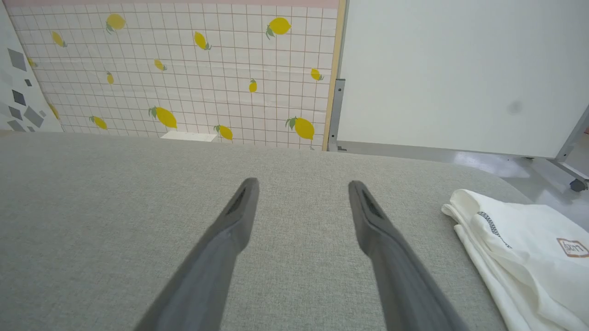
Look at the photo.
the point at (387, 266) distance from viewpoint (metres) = 0.068
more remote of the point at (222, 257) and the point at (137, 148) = point at (137, 148)
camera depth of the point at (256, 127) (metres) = 0.948
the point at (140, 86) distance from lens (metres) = 0.905
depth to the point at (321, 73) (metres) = 0.812
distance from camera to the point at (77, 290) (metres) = 0.178
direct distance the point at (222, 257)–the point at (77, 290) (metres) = 0.211
